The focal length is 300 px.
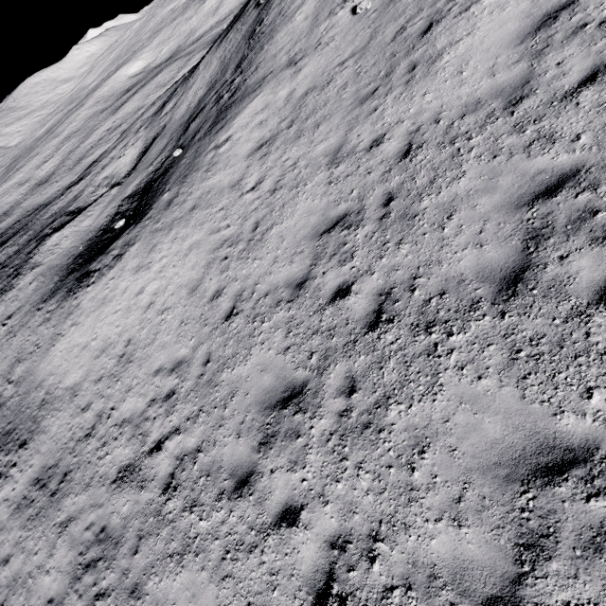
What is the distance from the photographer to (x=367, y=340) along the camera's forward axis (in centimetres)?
560

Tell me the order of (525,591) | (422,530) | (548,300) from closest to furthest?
(525,591), (422,530), (548,300)

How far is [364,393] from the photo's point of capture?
17.2 feet

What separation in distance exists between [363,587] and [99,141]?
322 feet

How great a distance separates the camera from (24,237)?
3522cm

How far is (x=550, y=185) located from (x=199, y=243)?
942cm

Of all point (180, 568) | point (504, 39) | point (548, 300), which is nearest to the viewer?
point (548, 300)

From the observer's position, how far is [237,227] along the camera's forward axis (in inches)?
384

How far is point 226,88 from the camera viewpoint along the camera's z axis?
16.1 metres

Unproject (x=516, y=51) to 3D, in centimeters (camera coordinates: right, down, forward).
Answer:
(444, -522, 630)

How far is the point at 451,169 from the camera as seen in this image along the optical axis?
6094 millimetres

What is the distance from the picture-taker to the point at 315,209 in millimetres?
7945

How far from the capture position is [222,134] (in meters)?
13.1

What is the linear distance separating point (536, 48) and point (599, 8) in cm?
100

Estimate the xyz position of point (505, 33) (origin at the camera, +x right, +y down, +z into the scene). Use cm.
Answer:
(441, -588, 661)

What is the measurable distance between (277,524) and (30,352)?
1488 cm

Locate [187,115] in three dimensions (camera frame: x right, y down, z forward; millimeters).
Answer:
(-7776, -12537, 20312)

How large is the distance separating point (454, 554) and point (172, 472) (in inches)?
228

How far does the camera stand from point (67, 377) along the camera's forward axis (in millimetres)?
11227

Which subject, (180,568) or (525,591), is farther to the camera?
(180,568)

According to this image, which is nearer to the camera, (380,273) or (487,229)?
(487,229)

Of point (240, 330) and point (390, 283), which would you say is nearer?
point (390, 283)

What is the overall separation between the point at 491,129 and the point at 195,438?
29.6ft
